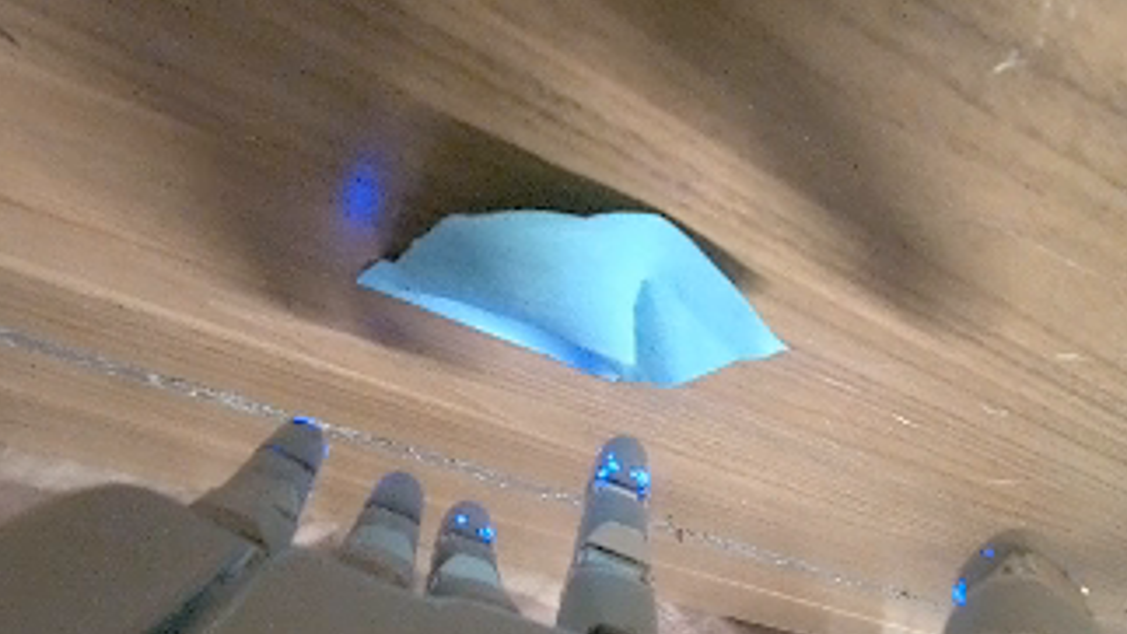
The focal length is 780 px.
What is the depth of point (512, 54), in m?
0.112
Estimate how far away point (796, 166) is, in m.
0.126
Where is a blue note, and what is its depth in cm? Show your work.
Pixel: (572, 295)
Edge pixels: (439, 224), (776, 352)
Apparent span = √((776 − 439)² + (352 − 224)²) = 360 px
Real span ≈ 7.2 cm
Depth = focal length × real span ÷ apparent span = 780 × 7.2 ÷ 360 = 15.6 cm
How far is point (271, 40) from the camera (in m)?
0.118
